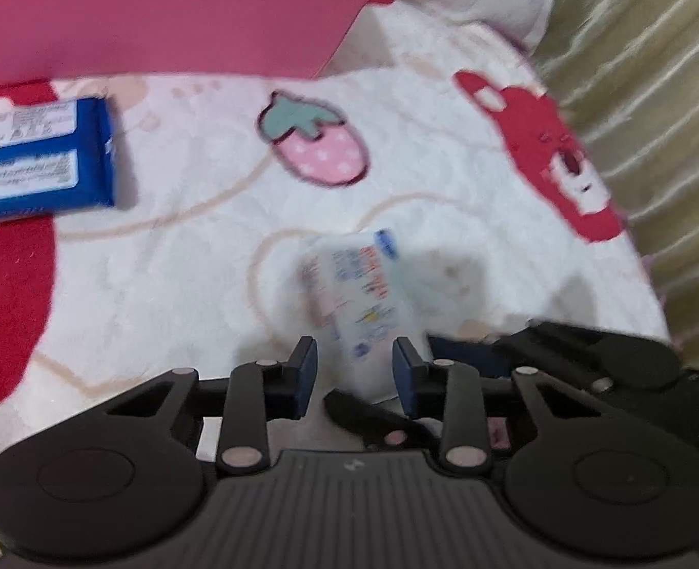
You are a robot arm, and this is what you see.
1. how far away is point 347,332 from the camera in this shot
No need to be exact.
172mm, roughly.
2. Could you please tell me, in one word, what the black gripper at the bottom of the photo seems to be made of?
Plastic
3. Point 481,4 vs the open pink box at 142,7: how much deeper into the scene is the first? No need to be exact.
I'd say 217mm.
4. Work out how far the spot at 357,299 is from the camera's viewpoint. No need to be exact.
Approximately 177mm.
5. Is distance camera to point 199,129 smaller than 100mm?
No.
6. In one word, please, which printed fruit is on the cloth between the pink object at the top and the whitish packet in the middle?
Strawberry
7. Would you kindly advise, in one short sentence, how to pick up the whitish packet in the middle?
Grip it gently by its sides so that its contents aren't crushed.
